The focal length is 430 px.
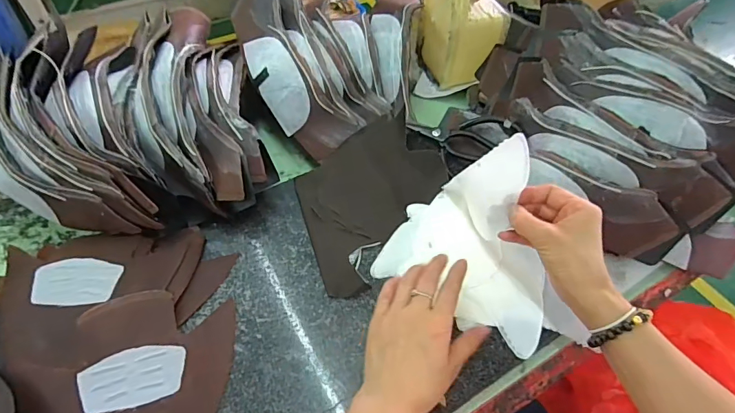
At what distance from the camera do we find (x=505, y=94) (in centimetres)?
61.5

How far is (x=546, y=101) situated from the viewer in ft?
1.784

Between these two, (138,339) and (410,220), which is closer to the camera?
(138,339)

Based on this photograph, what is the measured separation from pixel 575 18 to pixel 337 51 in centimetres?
31.9

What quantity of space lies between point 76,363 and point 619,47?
0.696 metres

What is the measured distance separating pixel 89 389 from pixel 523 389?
42.3 cm

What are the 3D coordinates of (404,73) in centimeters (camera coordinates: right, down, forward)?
(5.5, -20.0, 65.1)

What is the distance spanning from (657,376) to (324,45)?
1.778ft

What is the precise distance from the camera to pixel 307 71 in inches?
23.12

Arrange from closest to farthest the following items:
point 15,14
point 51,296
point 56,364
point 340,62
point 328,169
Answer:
1. point 56,364
2. point 51,296
3. point 328,169
4. point 340,62
5. point 15,14

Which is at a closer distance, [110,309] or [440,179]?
[110,309]

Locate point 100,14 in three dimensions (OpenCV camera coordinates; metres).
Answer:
(-1.023, -0.736, 1.652)

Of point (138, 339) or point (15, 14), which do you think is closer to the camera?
point (138, 339)

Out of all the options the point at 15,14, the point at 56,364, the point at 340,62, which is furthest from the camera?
the point at 15,14

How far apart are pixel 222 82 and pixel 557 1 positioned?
1.494ft

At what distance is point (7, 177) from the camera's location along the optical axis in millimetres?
472

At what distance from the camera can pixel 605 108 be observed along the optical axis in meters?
0.499

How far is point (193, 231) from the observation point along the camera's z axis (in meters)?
0.517

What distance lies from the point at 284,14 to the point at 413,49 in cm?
23.7

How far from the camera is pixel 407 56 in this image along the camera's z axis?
0.649 metres

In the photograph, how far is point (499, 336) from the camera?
0.438 meters

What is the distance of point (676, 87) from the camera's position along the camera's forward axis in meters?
0.497

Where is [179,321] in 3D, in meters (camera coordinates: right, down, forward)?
(-0.196, 0.119, 0.449)
